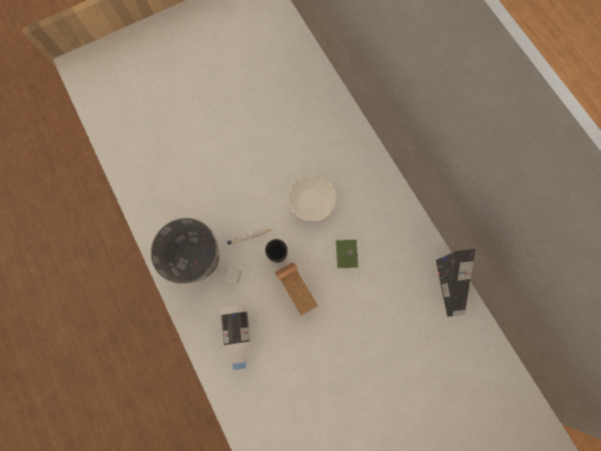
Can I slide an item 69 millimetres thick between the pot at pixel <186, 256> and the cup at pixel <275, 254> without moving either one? yep
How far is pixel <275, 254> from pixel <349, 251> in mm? 187
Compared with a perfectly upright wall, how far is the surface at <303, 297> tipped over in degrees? 90
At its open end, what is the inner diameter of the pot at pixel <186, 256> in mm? 140
